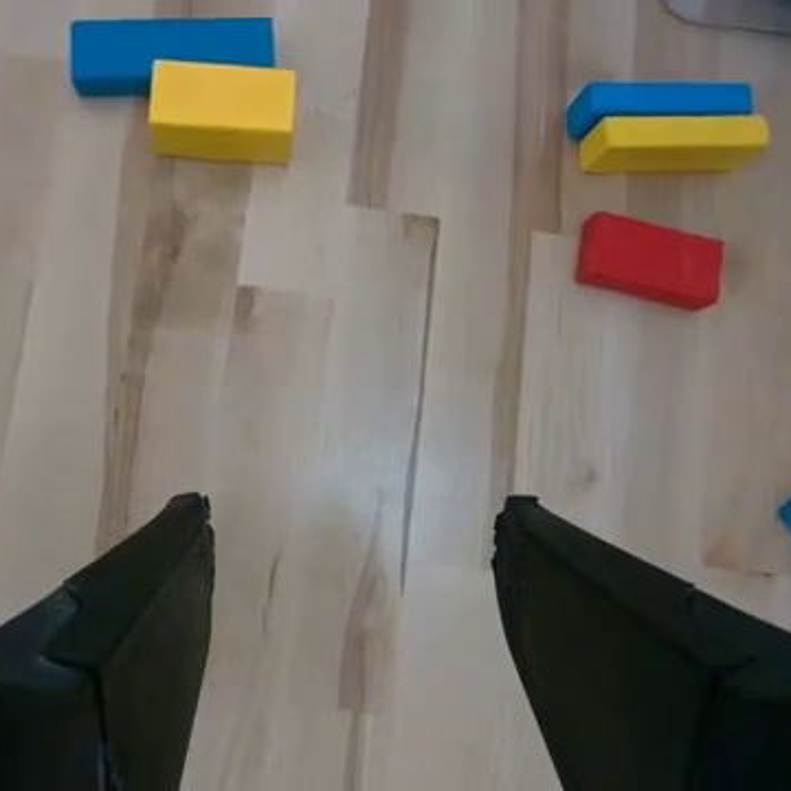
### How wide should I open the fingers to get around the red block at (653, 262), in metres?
0.032 m

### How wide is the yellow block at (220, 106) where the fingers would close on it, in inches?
1.5 in

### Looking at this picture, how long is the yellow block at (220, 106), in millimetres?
59 mm

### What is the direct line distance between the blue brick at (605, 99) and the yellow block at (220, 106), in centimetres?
17.0 cm

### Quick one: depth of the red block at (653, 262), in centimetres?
31.6 cm

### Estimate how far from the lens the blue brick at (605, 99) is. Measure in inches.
12.4 in

